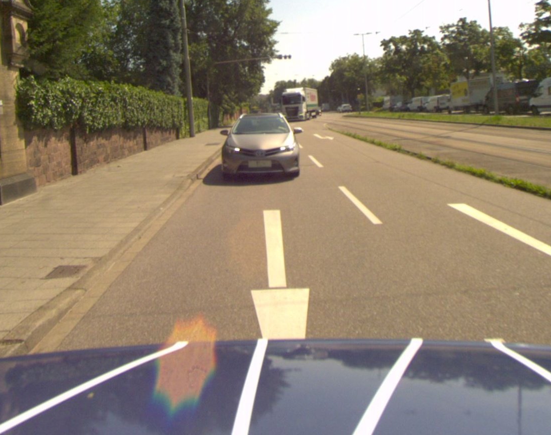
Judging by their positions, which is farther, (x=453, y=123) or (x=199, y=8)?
(x=199, y=8)

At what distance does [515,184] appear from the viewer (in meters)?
8.91

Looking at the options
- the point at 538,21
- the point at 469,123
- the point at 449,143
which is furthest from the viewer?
the point at 538,21

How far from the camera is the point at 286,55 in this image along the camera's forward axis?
35760 mm

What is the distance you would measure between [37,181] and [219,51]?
33.0 metres

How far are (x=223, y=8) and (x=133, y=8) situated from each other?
39.0ft

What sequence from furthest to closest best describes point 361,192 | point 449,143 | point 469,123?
1. point 469,123
2. point 449,143
3. point 361,192

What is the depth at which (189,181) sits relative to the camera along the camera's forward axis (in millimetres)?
10387

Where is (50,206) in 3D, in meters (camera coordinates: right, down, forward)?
(-4.11, -0.21, 8.33)

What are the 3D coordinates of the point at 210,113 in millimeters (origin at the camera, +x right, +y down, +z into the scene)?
(-5512, -8558, 36624)

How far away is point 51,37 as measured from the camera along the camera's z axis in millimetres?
8838

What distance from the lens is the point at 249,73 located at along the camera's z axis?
44.4m

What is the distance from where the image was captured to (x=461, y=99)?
4334 cm

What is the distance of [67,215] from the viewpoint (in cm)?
757

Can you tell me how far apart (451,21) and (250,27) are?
74.0 feet

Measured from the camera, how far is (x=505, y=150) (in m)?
13.9

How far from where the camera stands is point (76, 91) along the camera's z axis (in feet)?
34.9

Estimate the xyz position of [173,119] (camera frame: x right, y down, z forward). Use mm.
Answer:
(-5185, -4881, 22162)

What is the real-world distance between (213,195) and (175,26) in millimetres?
24679

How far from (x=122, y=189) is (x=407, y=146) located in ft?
36.2

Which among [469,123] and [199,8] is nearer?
[469,123]

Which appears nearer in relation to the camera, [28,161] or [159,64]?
[28,161]

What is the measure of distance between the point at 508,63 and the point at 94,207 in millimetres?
43321
